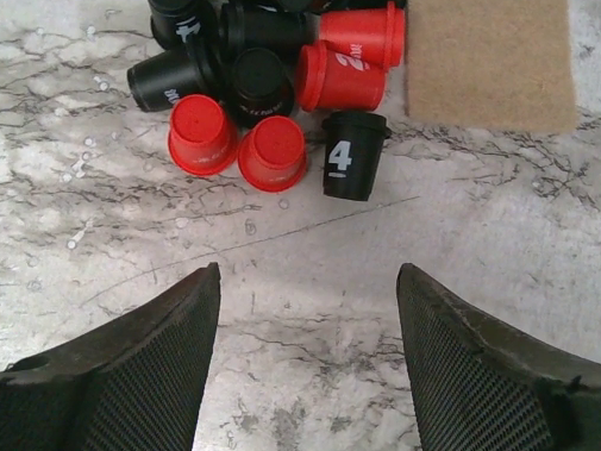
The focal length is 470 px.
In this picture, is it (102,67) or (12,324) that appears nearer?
(12,324)

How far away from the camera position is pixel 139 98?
0.778 ft

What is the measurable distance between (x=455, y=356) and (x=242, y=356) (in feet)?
0.560

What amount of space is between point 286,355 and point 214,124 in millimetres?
122

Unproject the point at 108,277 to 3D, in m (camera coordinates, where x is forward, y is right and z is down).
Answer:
(0.244, -0.099, 0.027)

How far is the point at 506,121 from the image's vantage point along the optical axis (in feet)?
0.862

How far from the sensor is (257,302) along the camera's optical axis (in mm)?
247

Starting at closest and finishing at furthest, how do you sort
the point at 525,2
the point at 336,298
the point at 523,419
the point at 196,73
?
1. the point at 523,419
2. the point at 196,73
3. the point at 336,298
4. the point at 525,2

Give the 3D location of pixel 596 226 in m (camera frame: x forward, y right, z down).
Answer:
(0.264, 0.172, 0.001)

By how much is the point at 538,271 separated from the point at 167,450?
0.229 metres

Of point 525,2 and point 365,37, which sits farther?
point 525,2

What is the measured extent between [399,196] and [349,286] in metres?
0.057

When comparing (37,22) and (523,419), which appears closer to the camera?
(523,419)

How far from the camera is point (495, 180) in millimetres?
264

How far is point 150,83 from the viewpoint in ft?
0.767

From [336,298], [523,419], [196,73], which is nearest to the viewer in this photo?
[523,419]

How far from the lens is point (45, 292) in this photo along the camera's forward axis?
0.793 feet

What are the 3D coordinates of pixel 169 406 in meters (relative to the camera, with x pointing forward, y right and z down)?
(0.098, -0.027, 0.038)

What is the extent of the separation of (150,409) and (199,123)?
152 mm

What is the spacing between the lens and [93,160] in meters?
0.253

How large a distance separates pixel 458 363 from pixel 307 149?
0.617ft

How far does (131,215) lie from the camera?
0.250m

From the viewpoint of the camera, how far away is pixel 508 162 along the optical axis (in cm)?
26.6
